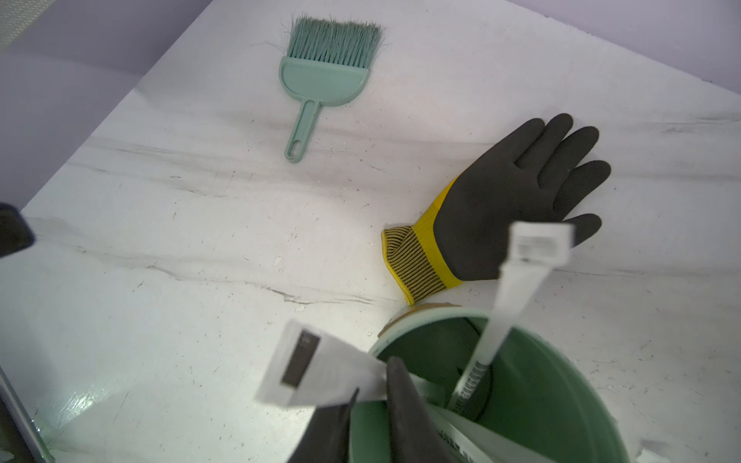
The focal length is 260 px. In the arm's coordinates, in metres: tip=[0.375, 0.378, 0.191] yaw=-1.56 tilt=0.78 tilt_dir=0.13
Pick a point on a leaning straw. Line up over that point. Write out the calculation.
Leaning straw: at (517, 276)
Going straight down, the gripper lands at: (367, 374)
Gap right in the picture: about 0.048 m
Gap up in the picture: about 0.030 m
Picture right, in the arm's axes = (cos(yaw), sin(yaw)) = (cos(-1.56), sin(-1.56)) = (0.011, -1.000)
Picture up, in the arm's axes = (-sin(yaw), cos(yaw)) = (1.000, 0.011)
Move = gap right * picture right + gap up * picture up = 0.048 * (0.011, -1.000) + 0.030 * (1.000, 0.011) = (0.031, -0.048) m
Goal = tip + move = (0.375, 0.378) + (0.031, -0.048) = (0.406, 0.330) m
Distance to move = sqrt(0.031^2 + (-0.048)^2) = 0.057 m
Lined up already (within 0.02 m)? 0.057 >= 0.02, so no
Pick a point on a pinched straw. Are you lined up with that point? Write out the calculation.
Pinched straw: at (321, 375)
Going straight down, the gripper lands at: (367, 374)
Gap right in the picture: about -0.007 m
Gap up in the picture: about 0.006 m
Picture right, in the arm's axes = (cos(yaw), sin(yaw)) = (cos(-1.56), sin(-1.56)) = (0.011, -1.000)
Picture up, in the arm's axes = (-sin(yaw), cos(yaw)) = (1.000, 0.011)
Move = gap right * picture right + gap up * picture up = -0.007 * (0.011, -1.000) + 0.006 * (1.000, 0.011) = (0.006, 0.007) m
Goal = tip + move = (0.375, 0.378) + (0.006, 0.007) = (0.381, 0.385) m
Distance to move = sqrt(0.006^2 + 0.007^2) = 0.009 m
Lined up (within 0.02 m)? 0.009 < 0.02, so yes
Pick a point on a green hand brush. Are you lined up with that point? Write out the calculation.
Green hand brush: at (325, 76)
Going straight down, the gripper lands at: (367, 374)
Gap right in the picture: about -0.075 m
Gap up in the picture: about 0.289 m
Picture right, in the arm's axes = (cos(yaw), sin(yaw)) = (cos(-1.56), sin(-1.56)) = (0.011, -1.000)
Picture up, in the arm's axes = (-sin(yaw), cos(yaw)) = (1.000, 0.011)
Move = gap right * picture right + gap up * picture up = -0.075 * (0.011, -1.000) + 0.289 * (1.000, 0.011) = (0.288, 0.078) m
Goal = tip + move = (0.375, 0.378) + (0.288, 0.078) = (0.663, 0.456) m
Distance to move = sqrt(0.288^2 + 0.078^2) = 0.298 m
Lined up (within 0.02 m)? 0.298 >= 0.02, so no
